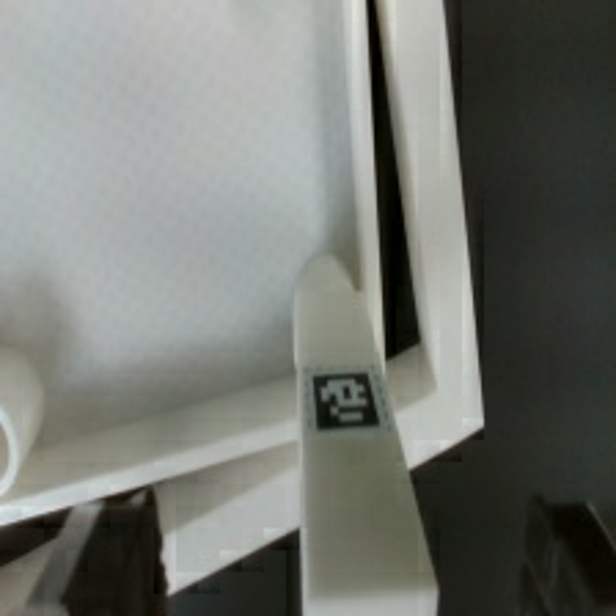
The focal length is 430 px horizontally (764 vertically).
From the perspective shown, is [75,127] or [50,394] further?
[50,394]

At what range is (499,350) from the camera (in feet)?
0.782

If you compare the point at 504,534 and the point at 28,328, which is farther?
the point at 504,534

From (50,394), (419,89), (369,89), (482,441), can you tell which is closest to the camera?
(419,89)

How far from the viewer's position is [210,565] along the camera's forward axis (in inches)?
8.89

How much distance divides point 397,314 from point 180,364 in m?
0.115

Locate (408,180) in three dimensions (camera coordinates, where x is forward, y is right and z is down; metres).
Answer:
(0.192, 0.042, -0.031)

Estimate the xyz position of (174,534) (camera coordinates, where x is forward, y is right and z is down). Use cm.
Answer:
(22.0, -7.0, 6.6)

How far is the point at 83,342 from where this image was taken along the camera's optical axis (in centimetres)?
22.0

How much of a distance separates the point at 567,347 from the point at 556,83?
83 mm

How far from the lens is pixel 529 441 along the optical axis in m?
0.253

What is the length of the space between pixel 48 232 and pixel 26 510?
76 mm

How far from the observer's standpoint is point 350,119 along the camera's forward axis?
20.6 centimetres

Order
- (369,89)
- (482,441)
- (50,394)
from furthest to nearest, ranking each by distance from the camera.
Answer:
1. (482,441)
2. (50,394)
3. (369,89)

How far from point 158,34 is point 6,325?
113 millimetres

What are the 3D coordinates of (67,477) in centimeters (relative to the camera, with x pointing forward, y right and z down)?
(21.7, -12.2, 4.9)

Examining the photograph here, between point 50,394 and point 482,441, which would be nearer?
point 50,394

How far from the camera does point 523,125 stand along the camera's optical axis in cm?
21.3

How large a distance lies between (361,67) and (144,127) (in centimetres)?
10.1

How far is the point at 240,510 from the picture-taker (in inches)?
8.67

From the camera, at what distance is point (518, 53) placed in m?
0.205

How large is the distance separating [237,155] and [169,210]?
0.037 m

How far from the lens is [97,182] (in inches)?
8.05
